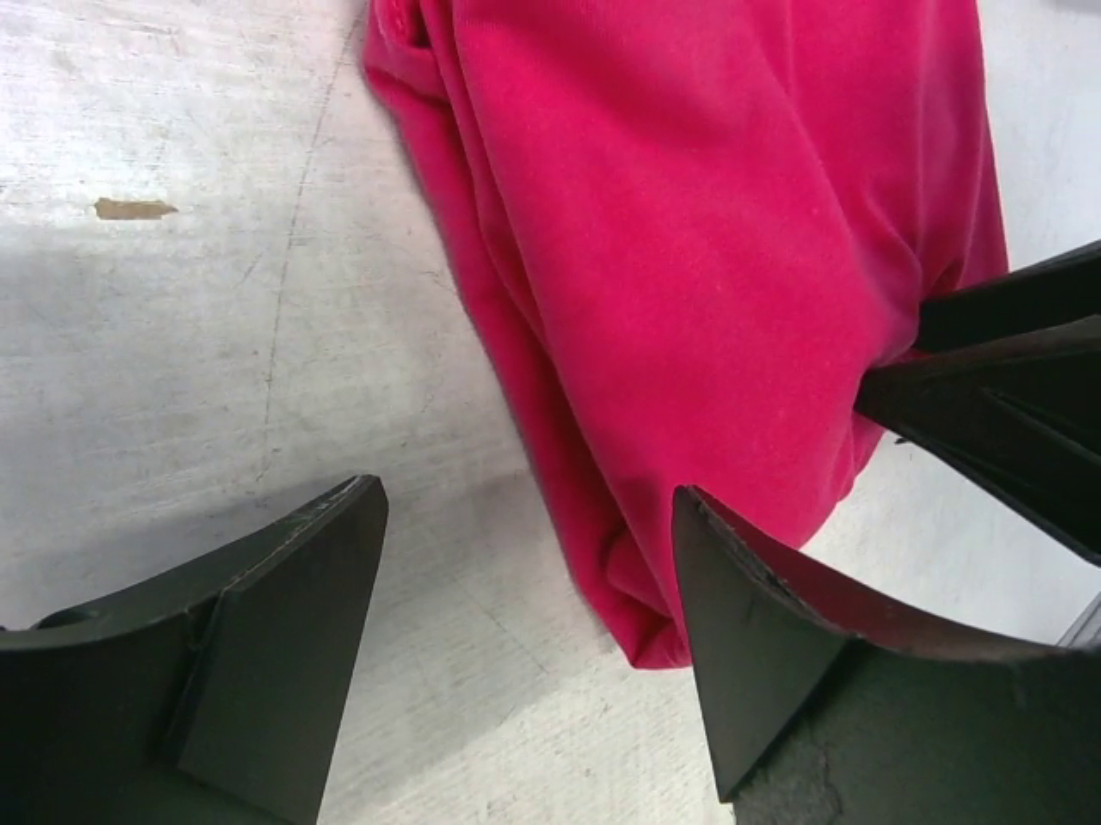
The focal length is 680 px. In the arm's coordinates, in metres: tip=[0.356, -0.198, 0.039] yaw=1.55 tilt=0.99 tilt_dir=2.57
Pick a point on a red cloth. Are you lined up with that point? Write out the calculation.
Red cloth: pixel (706, 201)
Where the gripper would land if lowered straight down: (464, 480)
Offset right in the picture: about 0.043 m
Offset up in the picture: about 0.068 m
Picture right, in the arm's axes = (cos(yaw), sin(yaw)) = (cos(1.55), sin(1.55)) = (0.021, 1.000)
Picture up, in the arm's axes = (-sin(yaw), cos(yaw)) = (-1.000, 0.021)
Move = offset right * picture right + offset up * picture up = 0.043 * (0.021, 1.000) + 0.068 * (-1.000, 0.021) = (-0.067, 0.044) m
Target = tip + move = (0.356, -0.198) + (-0.067, 0.044) = (0.289, -0.154) m
Length of the move = sqrt((-0.067)^2 + 0.044^2) = 0.080 m
Lined up (within 0.02 m)? 0.080 >= 0.02, so no
